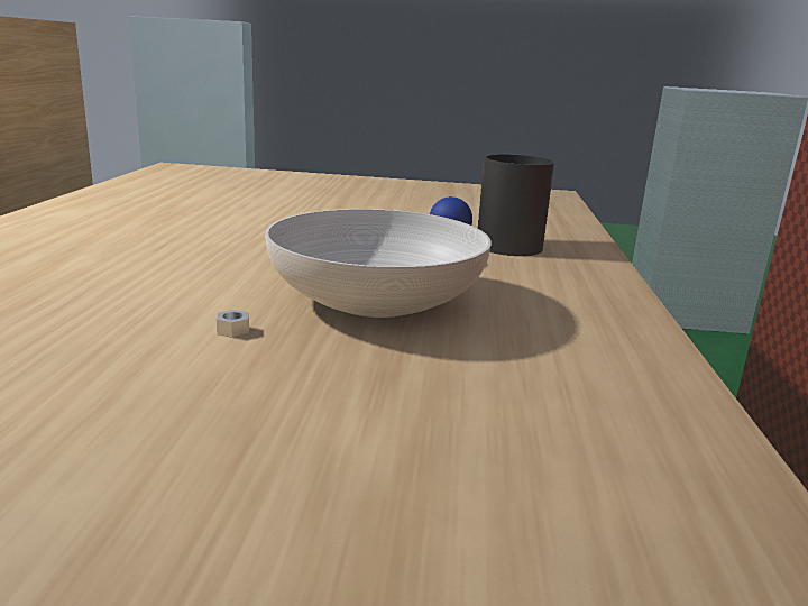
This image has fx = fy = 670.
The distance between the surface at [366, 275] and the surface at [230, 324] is 9.0 cm.
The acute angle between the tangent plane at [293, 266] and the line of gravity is 10°.
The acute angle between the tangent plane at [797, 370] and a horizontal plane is 90°.
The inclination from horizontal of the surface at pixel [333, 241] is 54°.
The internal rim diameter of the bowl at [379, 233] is 15.3 cm.
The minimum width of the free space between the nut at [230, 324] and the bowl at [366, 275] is 3.3 cm.
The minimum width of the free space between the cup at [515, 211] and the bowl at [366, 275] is 9.9 cm.
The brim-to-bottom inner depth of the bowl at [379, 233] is 4.7 cm.
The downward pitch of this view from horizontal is 20°.
